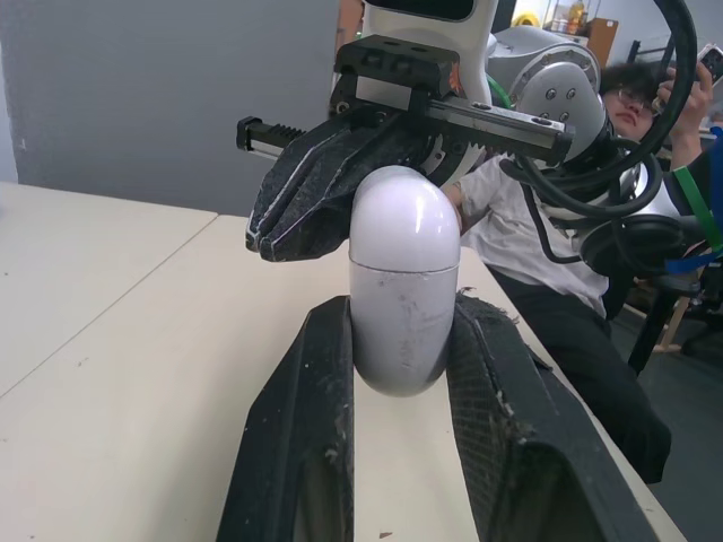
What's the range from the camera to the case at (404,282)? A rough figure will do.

That's 8 centimeters.

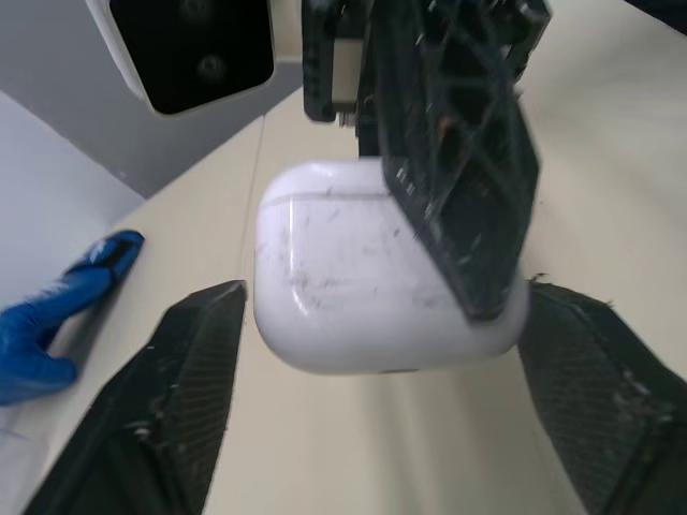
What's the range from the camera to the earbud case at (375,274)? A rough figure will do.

That's 8 centimeters.

